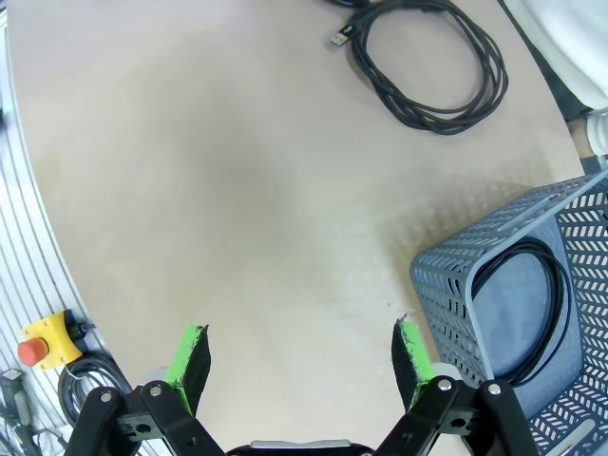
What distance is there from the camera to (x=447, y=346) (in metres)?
0.281

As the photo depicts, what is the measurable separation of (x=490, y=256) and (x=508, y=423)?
0.482 ft

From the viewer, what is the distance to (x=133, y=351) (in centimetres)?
30.5

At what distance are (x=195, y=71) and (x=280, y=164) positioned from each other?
0.423 ft

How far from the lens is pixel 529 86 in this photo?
32.7 centimetres

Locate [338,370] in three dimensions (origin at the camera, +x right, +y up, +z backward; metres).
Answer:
(0.034, -0.134, -0.320)

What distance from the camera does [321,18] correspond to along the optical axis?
1.005 ft

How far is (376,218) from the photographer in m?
0.318

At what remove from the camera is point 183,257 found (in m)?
0.306

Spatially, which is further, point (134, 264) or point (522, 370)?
point (522, 370)

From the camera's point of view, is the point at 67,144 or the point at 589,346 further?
the point at 589,346

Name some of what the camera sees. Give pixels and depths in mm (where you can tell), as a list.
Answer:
- basket cable [521,313]
- red button [36,351]: 352 mm

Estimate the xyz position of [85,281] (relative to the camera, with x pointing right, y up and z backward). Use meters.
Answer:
(-0.222, -0.047, -0.299)

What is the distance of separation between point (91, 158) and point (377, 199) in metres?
0.288

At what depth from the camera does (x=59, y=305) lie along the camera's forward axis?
43.5 cm

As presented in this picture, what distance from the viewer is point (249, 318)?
1.024ft

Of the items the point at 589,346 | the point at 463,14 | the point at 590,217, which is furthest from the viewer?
the point at 589,346

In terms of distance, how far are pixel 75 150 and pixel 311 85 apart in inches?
9.83
